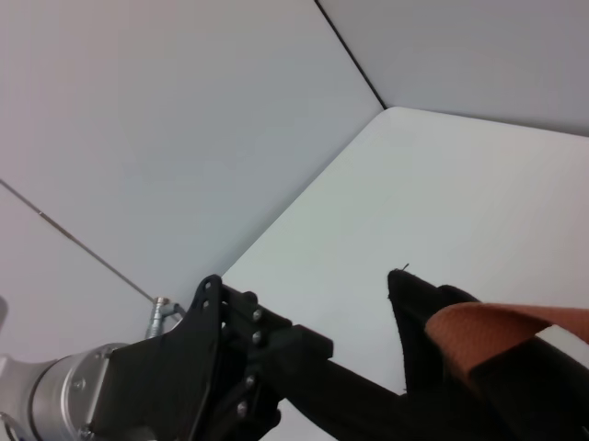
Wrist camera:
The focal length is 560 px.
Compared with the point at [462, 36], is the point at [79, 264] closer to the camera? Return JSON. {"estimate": false}
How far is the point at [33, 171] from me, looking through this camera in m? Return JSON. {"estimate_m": 0.623}
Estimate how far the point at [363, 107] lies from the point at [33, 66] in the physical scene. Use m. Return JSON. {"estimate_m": 0.439}
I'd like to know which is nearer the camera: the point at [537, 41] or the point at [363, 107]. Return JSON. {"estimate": "point at [537, 41]"}
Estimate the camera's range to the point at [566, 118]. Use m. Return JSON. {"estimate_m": 0.570}
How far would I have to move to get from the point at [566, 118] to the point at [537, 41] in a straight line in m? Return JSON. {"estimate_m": 0.094}
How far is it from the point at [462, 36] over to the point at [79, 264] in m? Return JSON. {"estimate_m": 0.510}
